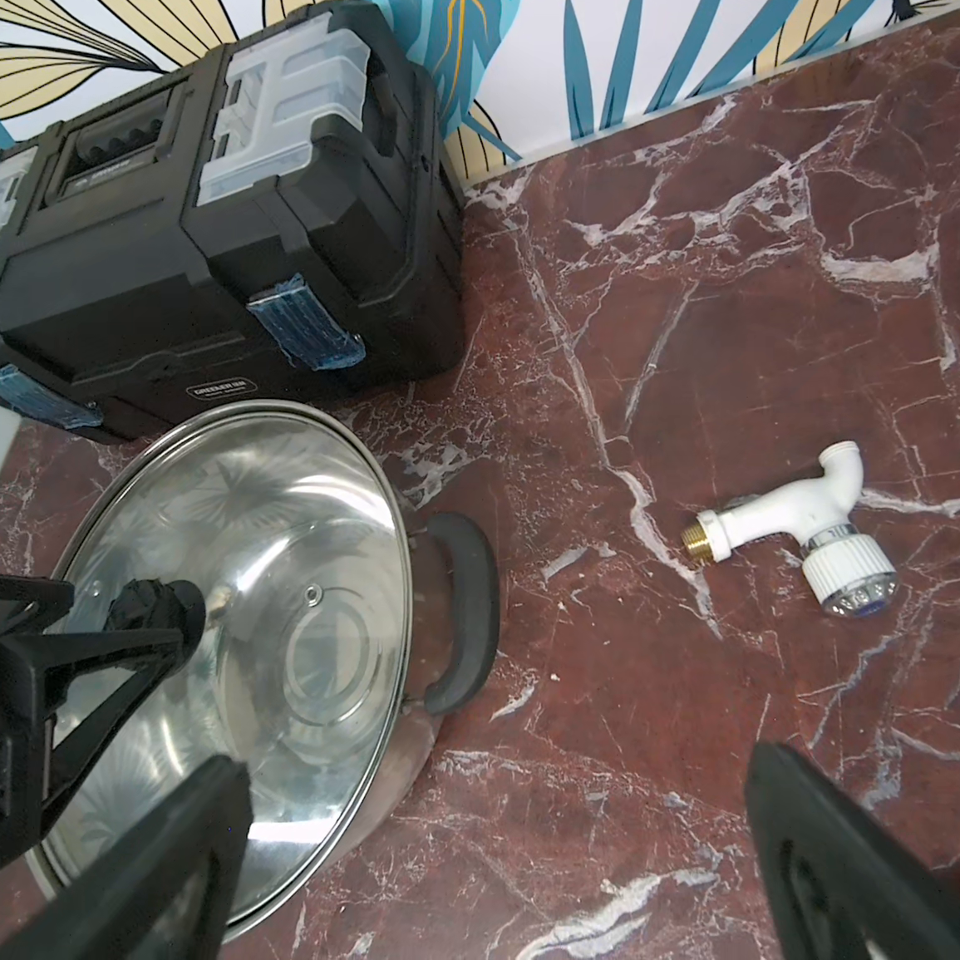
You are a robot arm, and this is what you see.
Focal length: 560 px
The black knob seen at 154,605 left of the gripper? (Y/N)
Y.
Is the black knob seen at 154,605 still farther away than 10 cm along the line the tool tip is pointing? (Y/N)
Y.
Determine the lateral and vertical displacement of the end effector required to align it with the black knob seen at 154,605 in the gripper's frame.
16.5 cm to the left, 9.4 cm down.
